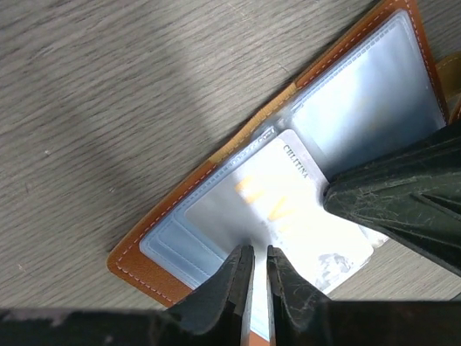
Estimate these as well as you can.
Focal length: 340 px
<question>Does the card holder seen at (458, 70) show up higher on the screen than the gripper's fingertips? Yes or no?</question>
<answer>Yes.</answer>
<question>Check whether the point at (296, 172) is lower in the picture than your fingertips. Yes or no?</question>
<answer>No.</answer>
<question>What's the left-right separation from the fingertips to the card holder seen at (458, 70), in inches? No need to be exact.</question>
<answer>Right 4 inches.</answer>
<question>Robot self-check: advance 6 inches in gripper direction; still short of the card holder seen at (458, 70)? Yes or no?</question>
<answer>No.</answer>
